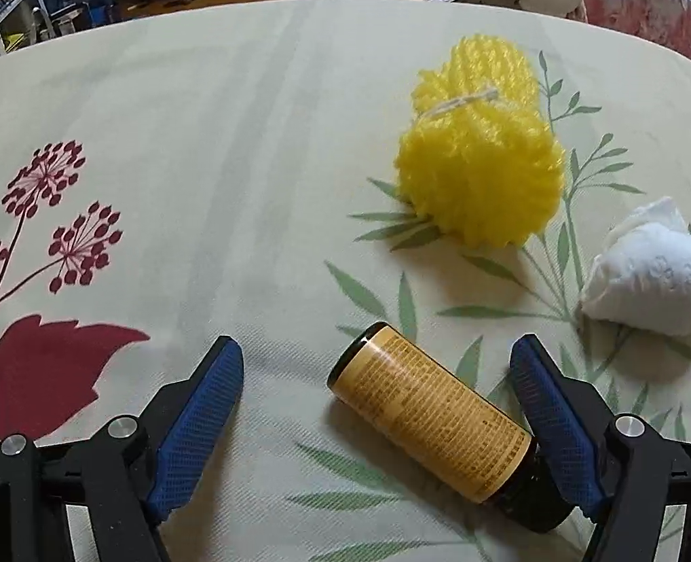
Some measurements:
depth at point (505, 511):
9.3cm
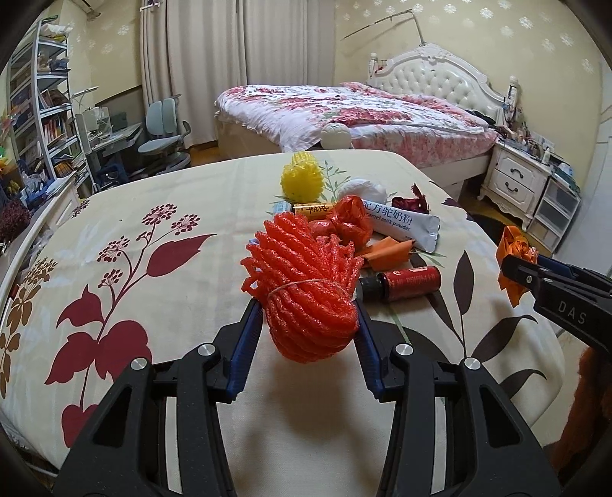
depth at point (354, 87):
212.7cm
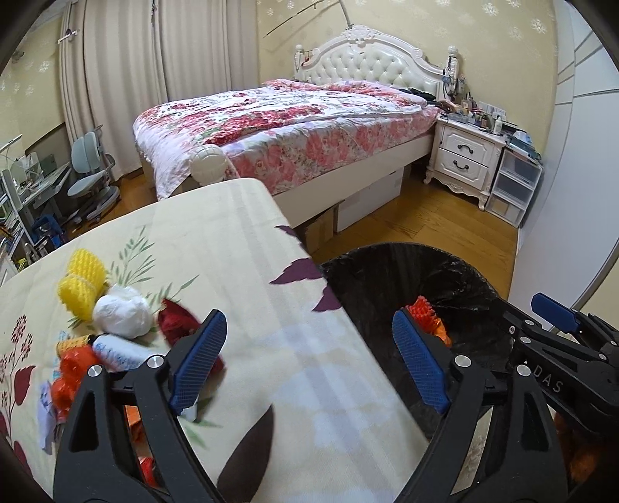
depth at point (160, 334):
15.7cm
